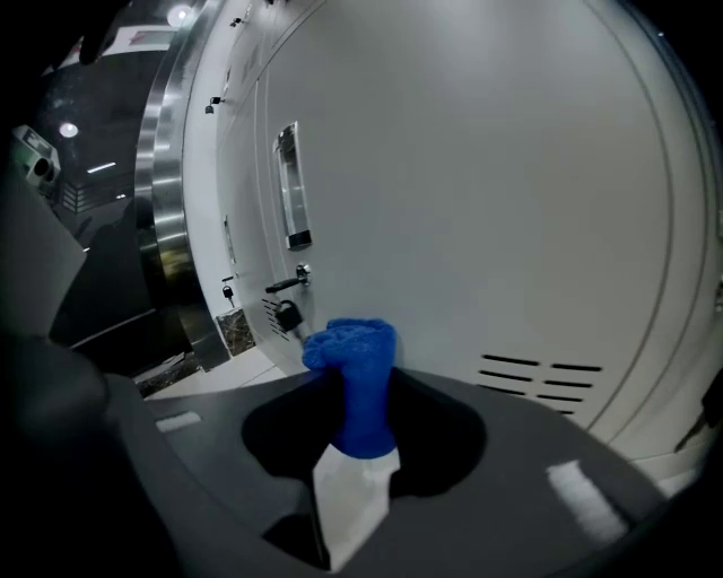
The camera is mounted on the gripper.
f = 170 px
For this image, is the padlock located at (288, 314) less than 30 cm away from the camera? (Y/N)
Y
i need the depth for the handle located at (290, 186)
Approximately 13.0 cm
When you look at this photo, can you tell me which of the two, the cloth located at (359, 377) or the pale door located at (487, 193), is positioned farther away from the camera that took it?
The cloth
